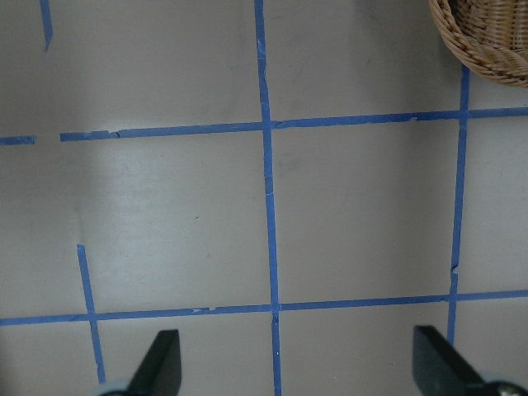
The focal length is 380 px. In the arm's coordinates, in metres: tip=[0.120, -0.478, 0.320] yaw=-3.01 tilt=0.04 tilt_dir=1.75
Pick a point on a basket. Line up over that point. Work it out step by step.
Basket: at (484, 32)
Going straight down, the gripper lands at: (275, 206)
Gap right in the image ≈ 0.236 m
Gap up in the image ≈ 0.197 m
Image right, in the arm's axes = (cos(yaw), sin(yaw)) = (cos(-3.01), sin(-3.01)) = (-0.991, -0.131)
Image up, in the arm's axes = (-sin(yaw), cos(yaw)) = (0.131, -0.991)
Move = gap right × image right + gap up × image up = 0.236 × (-0.991, -0.131) + 0.197 × (0.131, -0.991) = (-0.208, -0.226) m
Target = tip + move = (0.120, -0.478) + (-0.208, -0.226) = (-0.088, -0.704) m
Length of the move = √((-0.208)² + (-0.226)²) = 0.307 m
Lined up before the move (within 0.02 m)? 0.307 ≥ 0.02, so no
